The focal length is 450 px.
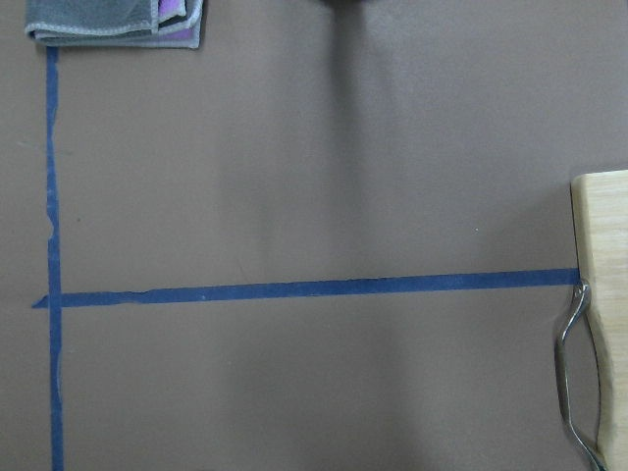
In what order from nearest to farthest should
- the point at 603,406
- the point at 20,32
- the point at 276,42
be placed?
1. the point at 603,406
2. the point at 276,42
3. the point at 20,32

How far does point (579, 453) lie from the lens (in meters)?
0.27

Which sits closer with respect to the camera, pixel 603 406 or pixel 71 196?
pixel 603 406

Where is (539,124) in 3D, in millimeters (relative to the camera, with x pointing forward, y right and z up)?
(286, 141, 69)

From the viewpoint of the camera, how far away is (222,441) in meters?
0.31

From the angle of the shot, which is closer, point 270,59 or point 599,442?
point 599,442

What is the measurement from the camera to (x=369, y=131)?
302 mm

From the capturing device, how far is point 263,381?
0.30m

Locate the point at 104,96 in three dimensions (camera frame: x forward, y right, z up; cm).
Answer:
(33.2, -15.4, 10.1)

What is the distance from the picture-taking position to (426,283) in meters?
0.29

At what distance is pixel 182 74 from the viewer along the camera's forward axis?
0.32 meters

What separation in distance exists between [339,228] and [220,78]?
13.6 centimetres

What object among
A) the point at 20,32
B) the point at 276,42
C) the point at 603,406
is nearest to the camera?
the point at 603,406

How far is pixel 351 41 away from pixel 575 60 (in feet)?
0.47

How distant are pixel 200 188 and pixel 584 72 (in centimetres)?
26.1

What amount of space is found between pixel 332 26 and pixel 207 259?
181 millimetres

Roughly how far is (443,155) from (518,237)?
7.0cm

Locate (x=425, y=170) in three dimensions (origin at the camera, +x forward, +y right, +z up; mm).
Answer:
(295, 72, 42)

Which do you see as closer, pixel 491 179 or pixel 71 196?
pixel 491 179

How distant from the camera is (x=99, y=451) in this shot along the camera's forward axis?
1.045ft

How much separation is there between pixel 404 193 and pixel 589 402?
0.552ft

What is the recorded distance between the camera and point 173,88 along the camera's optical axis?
0.32 m

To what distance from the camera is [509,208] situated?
0.938 feet
